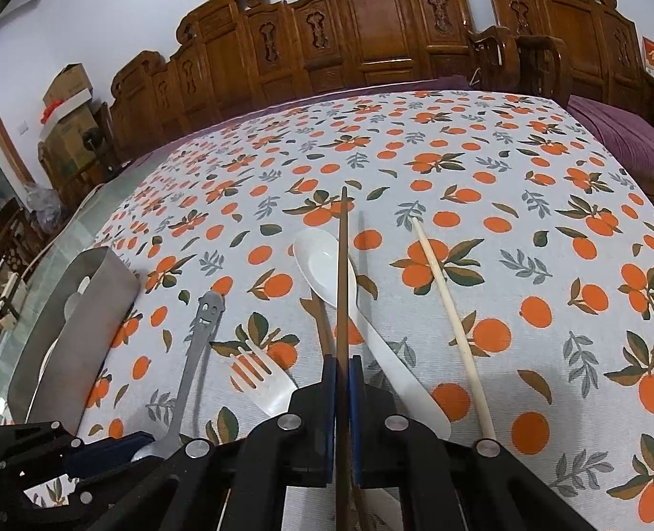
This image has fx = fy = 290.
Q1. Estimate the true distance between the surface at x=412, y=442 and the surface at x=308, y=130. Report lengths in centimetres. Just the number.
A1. 44

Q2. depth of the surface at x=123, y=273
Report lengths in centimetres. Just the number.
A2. 24

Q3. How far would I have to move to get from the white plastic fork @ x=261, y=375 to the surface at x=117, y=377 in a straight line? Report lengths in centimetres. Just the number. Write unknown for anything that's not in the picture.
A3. 15

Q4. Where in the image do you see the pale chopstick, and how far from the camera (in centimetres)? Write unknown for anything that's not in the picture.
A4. x=451, y=311, 15 cm

